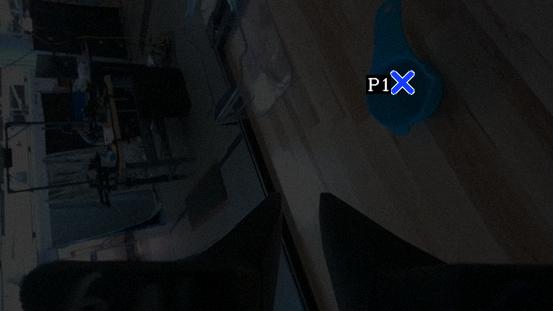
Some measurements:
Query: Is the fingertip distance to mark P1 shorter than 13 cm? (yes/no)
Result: no
